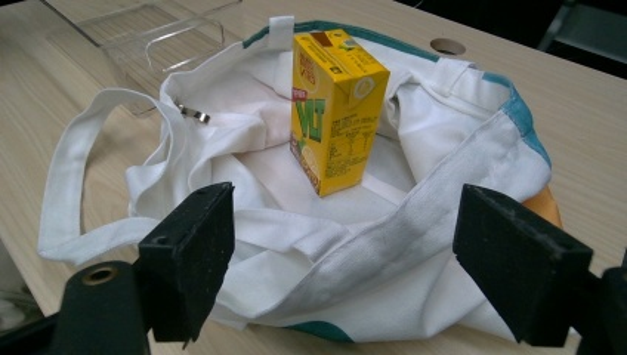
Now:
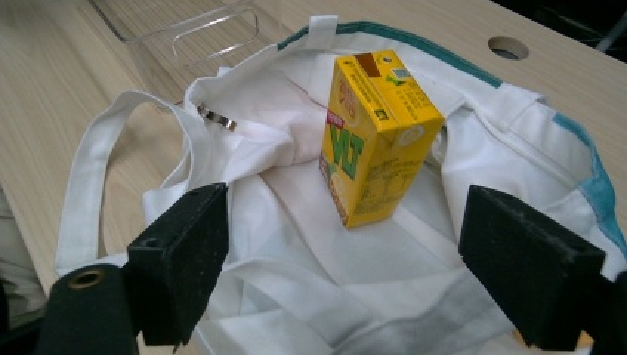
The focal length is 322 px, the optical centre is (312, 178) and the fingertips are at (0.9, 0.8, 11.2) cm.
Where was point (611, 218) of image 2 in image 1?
[532, 133]
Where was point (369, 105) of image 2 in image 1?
[325, 65]
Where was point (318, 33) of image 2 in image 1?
[278, 32]
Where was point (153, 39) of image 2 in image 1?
[126, 43]
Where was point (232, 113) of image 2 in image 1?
[205, 109]
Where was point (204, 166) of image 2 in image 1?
[182, 149]
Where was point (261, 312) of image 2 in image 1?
[248, 258]
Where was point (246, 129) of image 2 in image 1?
[219, 120]
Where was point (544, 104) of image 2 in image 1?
[475, 68]
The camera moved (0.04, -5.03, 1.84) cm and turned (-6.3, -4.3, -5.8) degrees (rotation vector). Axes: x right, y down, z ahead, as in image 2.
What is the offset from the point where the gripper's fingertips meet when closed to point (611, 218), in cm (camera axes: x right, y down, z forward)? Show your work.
In image 1: (532, 133)
Lens distortion: small
With the camera's turn undone = (532, 133) rotated by (6.3, 4.3, 5.8) degrees = (580, 118)
Parallax in y = 118 − 218 = -100 px
Pixels from centre = 118 − 178 = -60 px
Depth = (focal length × move down − pixels from centre × move ahead) / parallax = (322 × (-5.03) − (-60) × 1.84) / (-100) = (-1619.66 − (-110.4)) / (-100) = -1509.26 / (-100) = 15.1 cm
Right of the camera ≈ 14.2 cm
Down from the camera ≈ 1.9 cm
Offset = (right, down, depth) − fingertips = (14.2, 1.9, 15.1) − (0.9, 0.8, 11.2) = (13.3, 1.1, 3.9) cm
Between the fingers? no
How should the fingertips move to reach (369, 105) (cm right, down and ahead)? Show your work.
In image 1: (325, 65)
Lens distortion: small
With the camera's turn undone = (325, 65) rotated by (6.3, 4.3, 5.8) degrees = (364, 26)
Parallax in y = 26 − 105 = -79 px
Pixels from centre = 26 − 178 = -152 px
Depth = (focal length × move down − pixels from centre × move ahead) / parallax = (322 × (-5.03) − (-152) × 1.84) / (-79) = (-1619.66 − (-279.68)) / (-79) = -1339.98 / (-79) = 17.0 cm
Right of the camera = (x − centre x) × depth / focal length = (369 − 312) × 17.0 / 322 = 3.0 cm
Down from the camera = (y − centre y) × depth / focal length = (105 − 178) × 17.0 / 322 = -3.9 cm
Offset = (right, down, depth) − fingertips = (3.0, -3.9, 17.0) − (0.9, 0.8, 11.2) = (2.1, -4.7, 5.8) cm
Between the fingers? no
